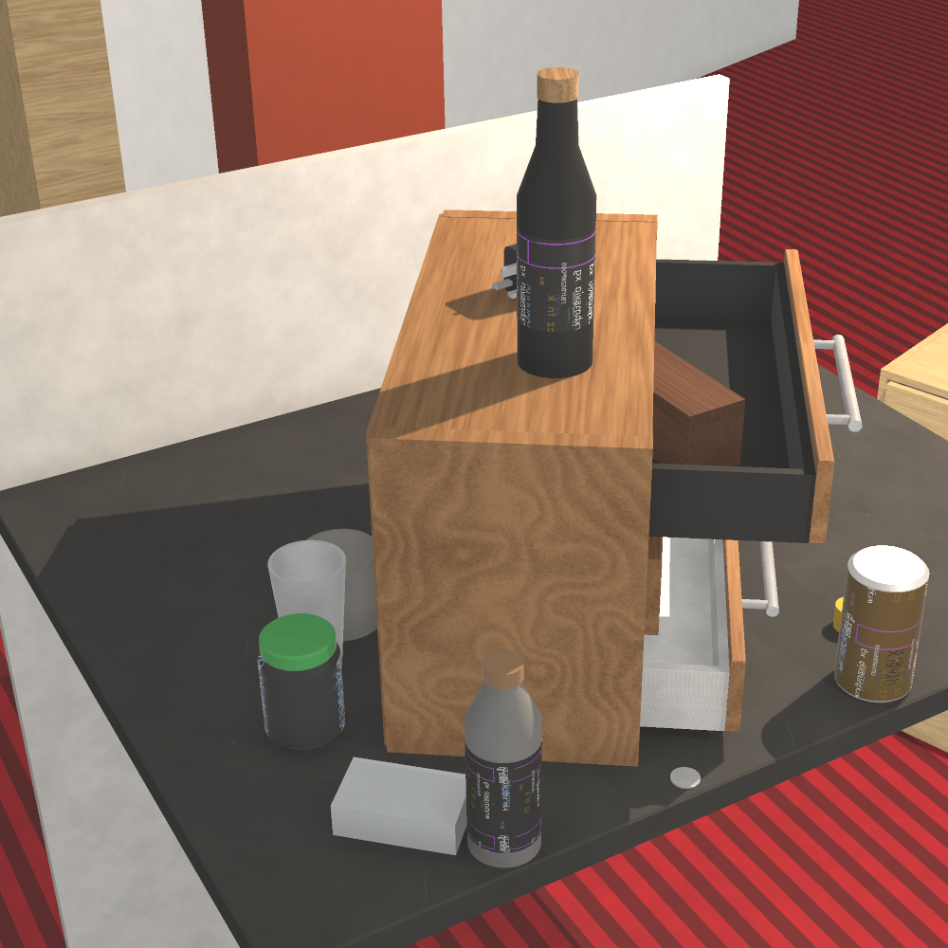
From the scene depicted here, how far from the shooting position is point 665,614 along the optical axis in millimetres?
1438

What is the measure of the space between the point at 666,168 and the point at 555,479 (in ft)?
2.884

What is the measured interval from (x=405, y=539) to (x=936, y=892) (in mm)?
1443

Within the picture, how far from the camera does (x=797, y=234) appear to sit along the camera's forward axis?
175.82 inches

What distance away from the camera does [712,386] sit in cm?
128.9

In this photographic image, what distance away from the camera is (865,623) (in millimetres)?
1320

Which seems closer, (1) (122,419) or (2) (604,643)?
(2) (604,643)

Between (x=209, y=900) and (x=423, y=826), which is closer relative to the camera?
(x=423, y=826)

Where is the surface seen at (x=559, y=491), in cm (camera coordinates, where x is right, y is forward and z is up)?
(6.3, 116.9, -1.3)

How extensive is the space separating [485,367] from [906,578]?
38.6 cm

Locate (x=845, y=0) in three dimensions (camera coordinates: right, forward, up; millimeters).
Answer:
(1541, 6627, 1965)

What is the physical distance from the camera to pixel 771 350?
1.477 m

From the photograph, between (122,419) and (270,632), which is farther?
(122,419)

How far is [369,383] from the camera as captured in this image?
1.861 m

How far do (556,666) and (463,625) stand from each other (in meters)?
0.082

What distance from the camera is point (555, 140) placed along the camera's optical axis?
1.158 metres

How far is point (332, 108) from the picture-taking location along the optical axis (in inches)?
93.02

